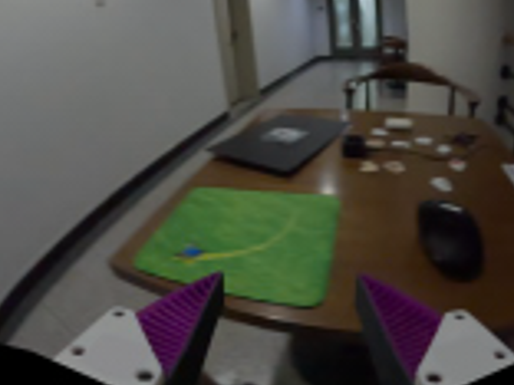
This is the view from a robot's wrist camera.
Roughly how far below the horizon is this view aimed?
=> Approx. 32 deg.
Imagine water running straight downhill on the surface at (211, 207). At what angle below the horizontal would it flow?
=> Approx. 0 deg.
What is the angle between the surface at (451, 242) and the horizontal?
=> Approx. 62 deg.
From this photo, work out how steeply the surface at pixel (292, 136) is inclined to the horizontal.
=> Approx. 3 deg.
